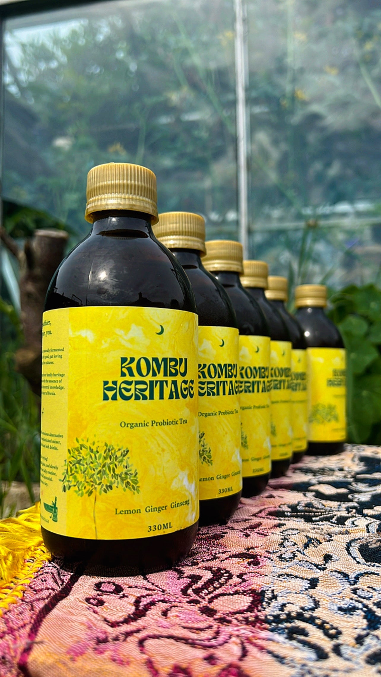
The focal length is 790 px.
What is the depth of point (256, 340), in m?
0.450
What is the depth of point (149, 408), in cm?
32.0
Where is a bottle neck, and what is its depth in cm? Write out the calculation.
Pixel: (122, 224)
Endpoints: (93, 222), (151, 226)
Span in the image = √((151 - 93)² + (226 - 222)²) = 58 px
Physical span ≈ 2.5 cm
Depth = focal length · physical span / span in the image = 790 · 2.5 / 58 = 34.1 cm
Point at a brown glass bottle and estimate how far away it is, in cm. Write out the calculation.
Pixel: (136, 284)
Endpoints: (120, 211), (126, 569)
Span in the image = √((126 - 120)² + (569 - 211)²) = 358 px
Physical span ≈ 14.7 cm
Depth = focal length · physical span / span in the image = 790 · 14.7 / 358 = 32.4 cm
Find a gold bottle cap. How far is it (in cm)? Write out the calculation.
Pixel: (121, 190)
Endpoints: (86, 189), (155, 191)
Span in the image = √((155 - 86)² + (191 - 189)²) = 69 px
Physical span ≈ 3.0 cm
Depth = focal length · physical span / span in the image = 790 · 3.0 / 69 = 34.3 cm
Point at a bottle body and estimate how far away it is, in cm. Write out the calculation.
Pixel: (122, 398)
Endpoints: (120, 214), (128, 569)
Span in the image = √((128 - 120)² + (569 - 214)²) = 355 px
Physical span ≈ 14.4 cm
Depth = focal length · physical span / span in the image = 790 · 14.4 / 355 = 32.0 cm
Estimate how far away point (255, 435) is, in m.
0.444
